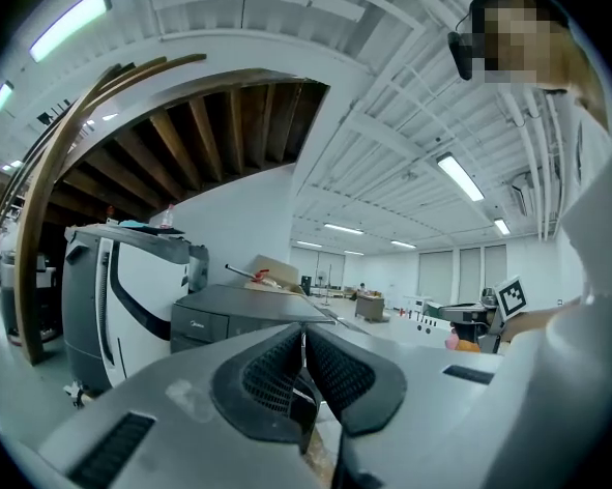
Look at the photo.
In this image, the spot at pixel (426, 267) is behind the spot at pixel (298, 177) by roughly 7.9ft.
In this image, the spot at pixel (346, 151) is behind the spot at pixel (259, 106) by roughly 2.8ft.
In this image, the spot at pixel (423, 202) is behind the spot at pixel (356, 157) by roughly 2.1ft.
The spot at pixel (295, 268) lies at roughly 6.4ft from the camera.
The estimated distance from the spot at pixel (298, 177) to the spot at pixel (346, 151) is 2.4ft.
